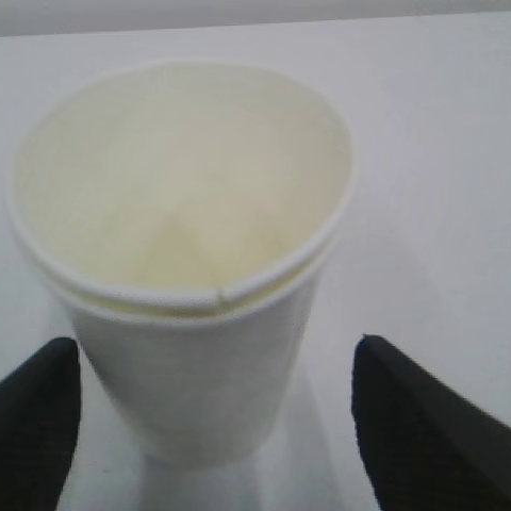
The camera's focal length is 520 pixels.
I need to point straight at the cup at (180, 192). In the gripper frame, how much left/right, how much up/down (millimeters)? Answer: Move the gripper 10 mm left and 32 mm up.
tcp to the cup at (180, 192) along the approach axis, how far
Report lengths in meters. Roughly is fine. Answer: 0.04 m.
